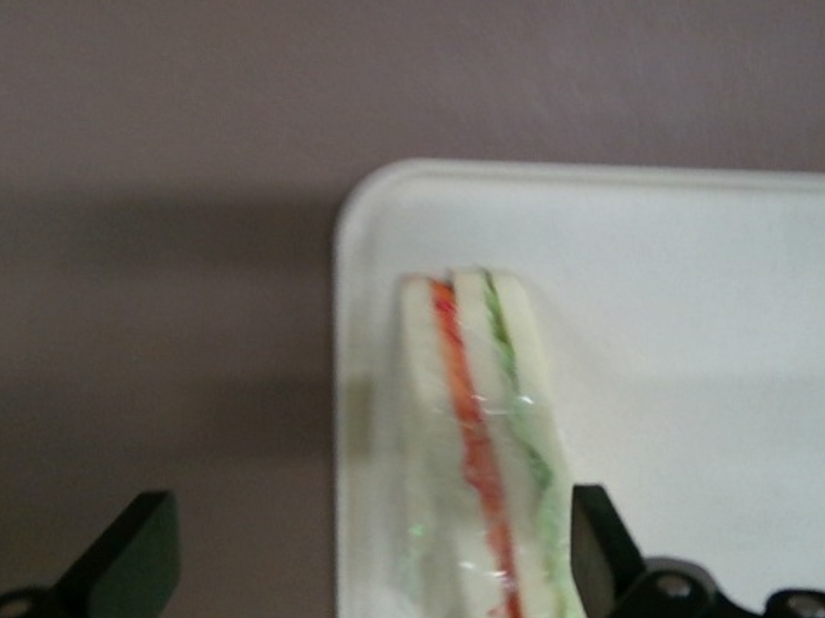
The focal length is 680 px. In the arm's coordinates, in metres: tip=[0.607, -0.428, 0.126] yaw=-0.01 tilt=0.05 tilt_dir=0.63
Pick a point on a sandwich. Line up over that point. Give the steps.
Sandwich: pixel (482, 451)
Where the gripper would land: (426, 377)
Offset right in the image ≈ 0.018 m
Offset up in the image ≈ -0.021 m
Image right, in the arm's axes = (cos(yaw), sin(yaw)) = (cos(-0.01), sin(-0.01)) = (1.000, -0.010)
Image up, in the arm's axes = (-sin(yaw), cos(yaw)) = (0.010, 1.000)
Move = offset right × image right + offset up × image up = 0.018 × (1.000, -0.010) + (-0.021) × (0.010, 1.000) = (0.018, -0.021) m
New position = tip + move = (0.607, -0.428) + (0.018, -0.021) = (0.625, -0.449) m
Distance to move = √(0.018² + (-0.021)²) = 0.028 m
Already lined up (within 0.02 m)? 0.028 ≥ 0.02, so no
